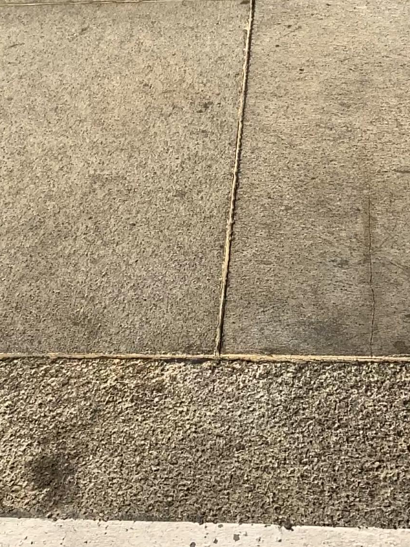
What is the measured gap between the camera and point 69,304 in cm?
138

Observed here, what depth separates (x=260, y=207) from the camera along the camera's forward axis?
1534 millimetres

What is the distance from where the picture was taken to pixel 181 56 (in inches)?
79.4

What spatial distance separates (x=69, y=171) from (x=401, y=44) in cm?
95

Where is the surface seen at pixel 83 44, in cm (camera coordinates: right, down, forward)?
(-34, -64, 210)

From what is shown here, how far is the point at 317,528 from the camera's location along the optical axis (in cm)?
105

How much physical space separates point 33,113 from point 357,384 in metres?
1.09

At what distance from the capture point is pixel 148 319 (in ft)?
4.40

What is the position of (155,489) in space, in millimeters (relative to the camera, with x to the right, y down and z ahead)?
(-68, 300, 1110)

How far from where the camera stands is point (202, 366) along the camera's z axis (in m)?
1.27

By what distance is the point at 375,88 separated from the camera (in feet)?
6.00

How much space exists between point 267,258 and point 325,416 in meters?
0.35

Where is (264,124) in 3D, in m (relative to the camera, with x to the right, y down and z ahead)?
(0.14, -0.34, 1.75)

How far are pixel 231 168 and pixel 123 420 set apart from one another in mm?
654

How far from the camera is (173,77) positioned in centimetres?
194

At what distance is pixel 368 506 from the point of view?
1.06 meters

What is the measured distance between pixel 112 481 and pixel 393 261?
628 mm
